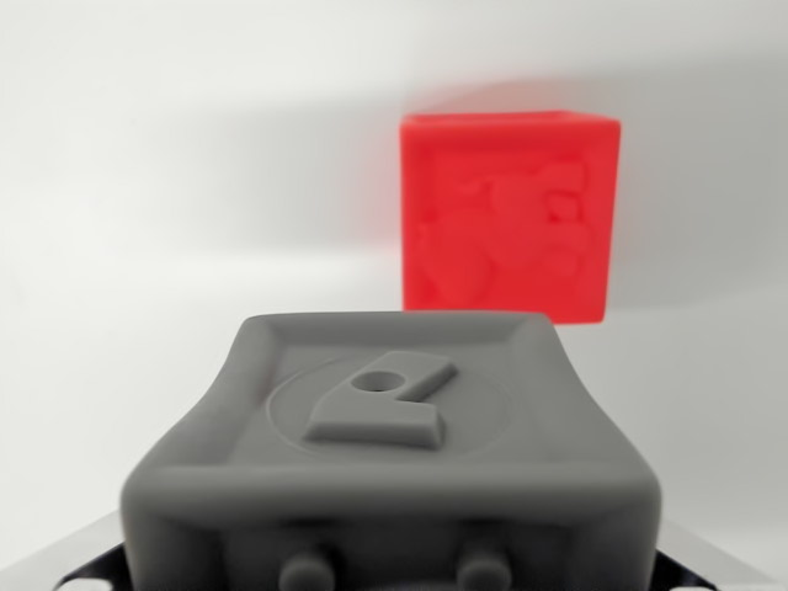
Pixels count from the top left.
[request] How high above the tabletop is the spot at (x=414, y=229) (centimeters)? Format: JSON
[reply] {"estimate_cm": 5}
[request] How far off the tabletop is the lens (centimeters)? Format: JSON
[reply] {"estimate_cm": 21}
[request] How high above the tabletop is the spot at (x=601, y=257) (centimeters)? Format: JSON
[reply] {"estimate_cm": 5}
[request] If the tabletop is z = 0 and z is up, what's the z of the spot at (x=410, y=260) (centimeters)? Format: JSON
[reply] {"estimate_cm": 5}
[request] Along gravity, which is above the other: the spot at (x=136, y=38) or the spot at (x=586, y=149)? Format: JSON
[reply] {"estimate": "spot at (x=586, y=149)"}
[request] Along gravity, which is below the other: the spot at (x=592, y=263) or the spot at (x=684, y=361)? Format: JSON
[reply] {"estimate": "spot at (x=684, y=361)"}
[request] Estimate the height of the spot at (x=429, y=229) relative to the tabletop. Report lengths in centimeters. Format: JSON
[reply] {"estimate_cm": 5}
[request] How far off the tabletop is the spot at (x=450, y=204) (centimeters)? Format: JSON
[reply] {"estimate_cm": 5}
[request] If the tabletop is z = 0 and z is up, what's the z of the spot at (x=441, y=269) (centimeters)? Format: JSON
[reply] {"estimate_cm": 5}
